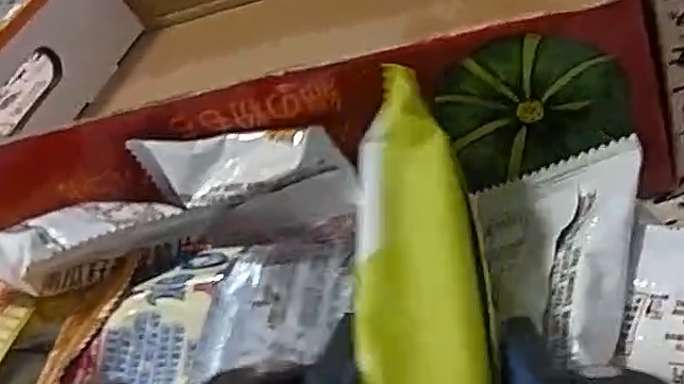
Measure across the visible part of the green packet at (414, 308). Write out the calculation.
Physical span ≈ 2.3 cm
Edge pixels: (353, 308), (489, 308)
Span in the image = 489 - 353 = 136 px
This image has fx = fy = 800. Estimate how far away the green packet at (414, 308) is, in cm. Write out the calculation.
Distance from the camera = focal length · physical span / span in the image = 800 · 2.3 / 136 = 13.5 cm
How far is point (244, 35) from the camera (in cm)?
42.7
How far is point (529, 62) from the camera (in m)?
0.20
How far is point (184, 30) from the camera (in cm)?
46.6
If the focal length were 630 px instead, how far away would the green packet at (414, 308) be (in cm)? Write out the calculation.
Distance from the camera = focal length · physical span / span in the image = 630 · 2.3 / 136 = 10.7 cm
